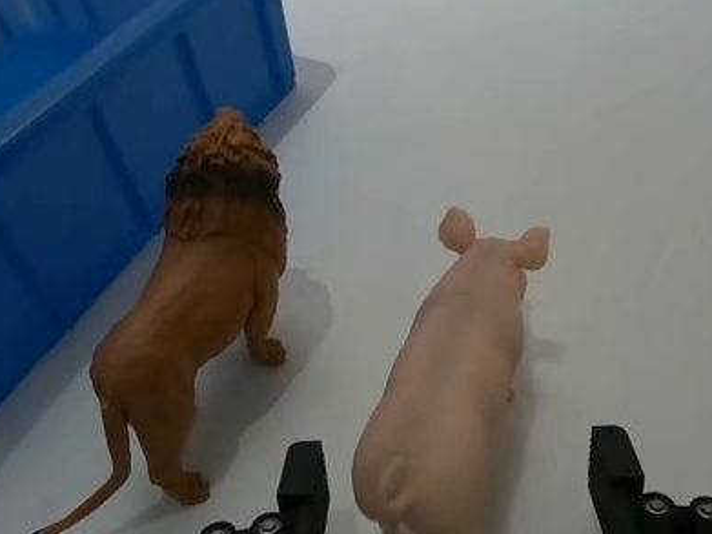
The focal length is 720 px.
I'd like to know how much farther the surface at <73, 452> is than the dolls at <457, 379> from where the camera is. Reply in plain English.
Measured from the camera, the surface at <73, 452> sits behind the dolls at <457, 379> by 52 millimetres.

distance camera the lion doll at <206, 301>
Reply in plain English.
Relative to the camera, the lion doll at <206, 301> sits at a depth of 185 millimetres.

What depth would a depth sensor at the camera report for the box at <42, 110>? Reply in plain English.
The range from the camera to the box at <42, 110> is 210 millimetres.

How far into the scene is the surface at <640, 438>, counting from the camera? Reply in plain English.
The distance from the camera to the surface at <640, 438> is 192 millimetres.

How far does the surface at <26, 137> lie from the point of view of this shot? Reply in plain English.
The camera's distance to the surface at <26, 137> comes out to 206 millimetres.

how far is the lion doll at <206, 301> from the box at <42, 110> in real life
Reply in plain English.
From the box at <42, 110> to the lion doll at <206, 301> it is 76 millimetres.

